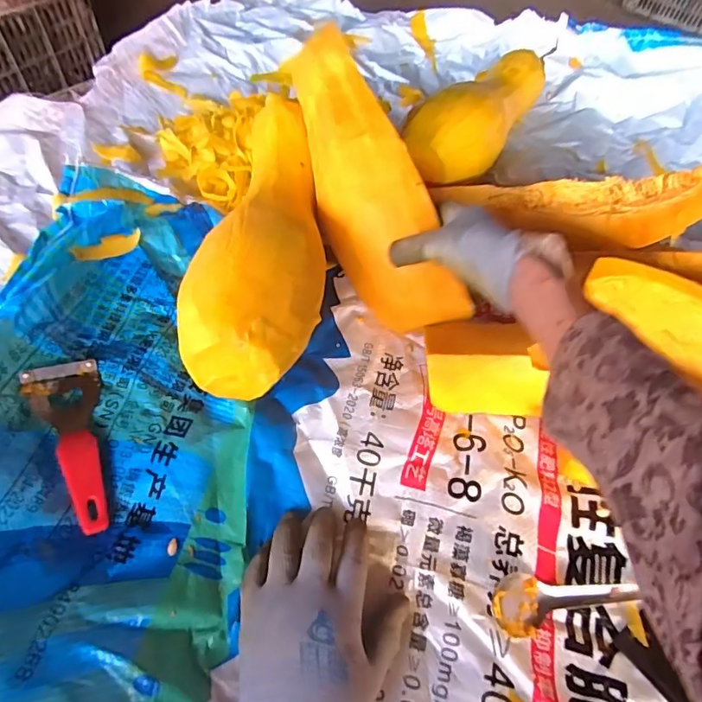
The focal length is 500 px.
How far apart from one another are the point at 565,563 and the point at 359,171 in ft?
1.275

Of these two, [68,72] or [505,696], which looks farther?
[68,72]

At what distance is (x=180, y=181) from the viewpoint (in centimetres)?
63.4

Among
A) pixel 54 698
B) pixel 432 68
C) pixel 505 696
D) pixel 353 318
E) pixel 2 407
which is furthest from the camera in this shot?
pixel 432 68

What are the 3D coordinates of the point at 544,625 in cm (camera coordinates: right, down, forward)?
(14.7, 20.9, 37.8)

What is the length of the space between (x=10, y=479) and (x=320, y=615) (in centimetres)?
25.2

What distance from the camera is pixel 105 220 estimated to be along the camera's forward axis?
1.754ft

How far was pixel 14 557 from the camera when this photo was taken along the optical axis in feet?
1.156

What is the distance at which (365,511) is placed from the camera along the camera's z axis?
0.414 metres

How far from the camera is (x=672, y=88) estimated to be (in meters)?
0.758

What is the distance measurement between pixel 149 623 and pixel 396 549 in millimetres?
190

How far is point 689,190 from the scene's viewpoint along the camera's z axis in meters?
0.550

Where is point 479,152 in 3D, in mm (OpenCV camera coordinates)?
(154, -237, 594)

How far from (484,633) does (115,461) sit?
323mm

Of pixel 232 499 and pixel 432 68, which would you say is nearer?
pixel 232 499

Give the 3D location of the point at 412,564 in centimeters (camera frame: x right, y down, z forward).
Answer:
(4.9, 16.9, 39.3)

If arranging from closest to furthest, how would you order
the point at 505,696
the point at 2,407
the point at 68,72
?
the point at 505,696 < the point at 2,407 < the point at 68,72

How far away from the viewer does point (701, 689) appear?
0.675 feet

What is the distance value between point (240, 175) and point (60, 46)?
0.741 m

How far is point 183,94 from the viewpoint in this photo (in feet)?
2.447

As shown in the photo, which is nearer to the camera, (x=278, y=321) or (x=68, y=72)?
(x=278, y=321)

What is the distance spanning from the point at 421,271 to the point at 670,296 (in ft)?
0.718

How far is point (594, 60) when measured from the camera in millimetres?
776
